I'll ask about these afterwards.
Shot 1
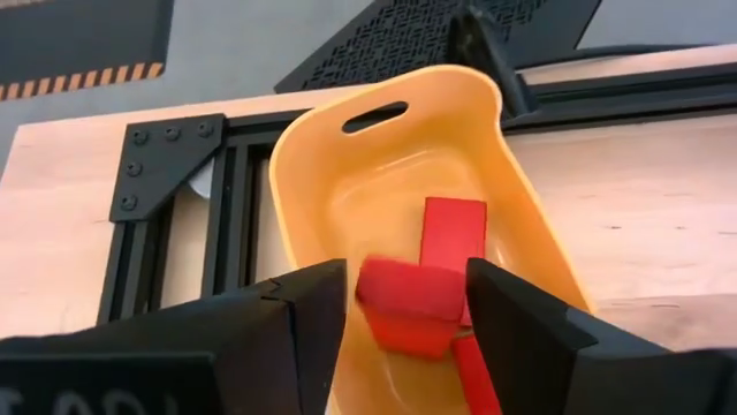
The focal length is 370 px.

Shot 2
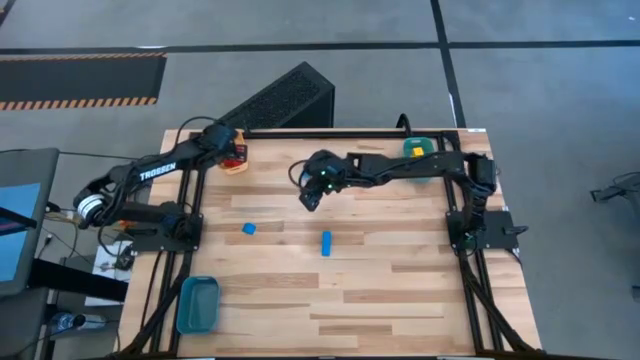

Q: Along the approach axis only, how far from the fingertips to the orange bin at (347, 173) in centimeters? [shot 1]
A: 10.2 cm
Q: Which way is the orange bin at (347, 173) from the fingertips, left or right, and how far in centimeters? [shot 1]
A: left: 2.4 cm
